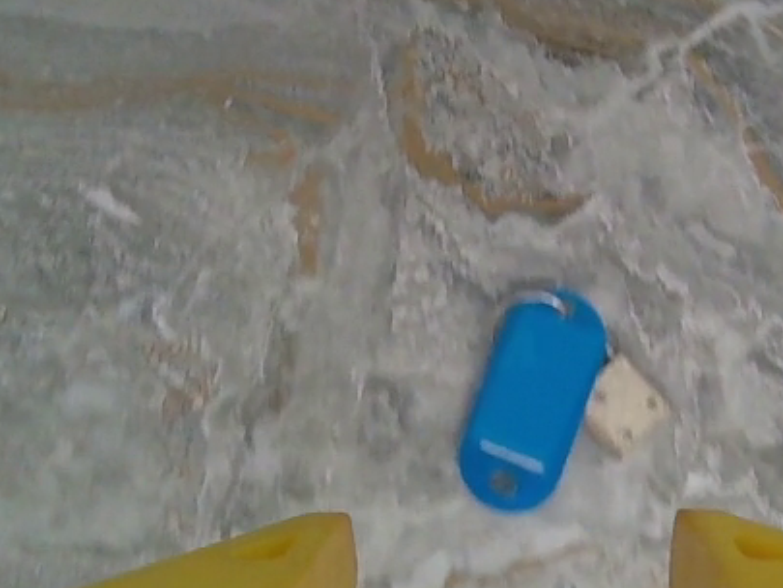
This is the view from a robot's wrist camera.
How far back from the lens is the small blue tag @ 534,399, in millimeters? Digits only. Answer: 158
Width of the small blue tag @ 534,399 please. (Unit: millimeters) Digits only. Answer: 23
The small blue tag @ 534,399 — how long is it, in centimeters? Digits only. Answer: 4.9
